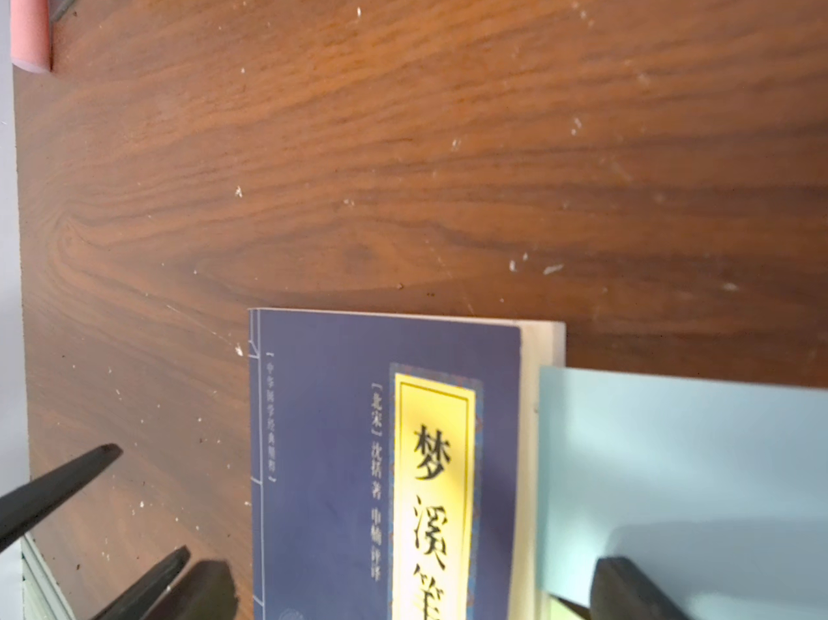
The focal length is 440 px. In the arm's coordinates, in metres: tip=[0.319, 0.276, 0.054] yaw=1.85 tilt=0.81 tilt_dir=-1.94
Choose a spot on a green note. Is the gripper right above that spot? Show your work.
Green note: at (736, 503)
Where the gripper would land: (474, 517)
Offset right in the picture ≈ 0.056 m
Offset up in the picture ≈ 0.017 m
Picture right, in the arm's axes = (cos(yaw), sin(yaw)) = (cos(1.85), sin(1.85)) = (-0.276, 0.961)
Picture up, in the arm's axes = (-sin(yaw), cos(yaw)) = (-0.961, -0.276)
Move = offset right · picture right + offset up · picture up = 0.056 · (-0.276, 0.961) + 0.017 · (-0.961, -0.276) = (-0.032, 0.049) m
Target = tip + move = (0.319, 0.276) + (-0.032, 0.049) = (0.287, 0.325) m
Distance to move = √((-0.032)² + 0.049²) = 0.059 m
Lined up (within 0.02 m)? 0.059 ≥ 0.02, so no
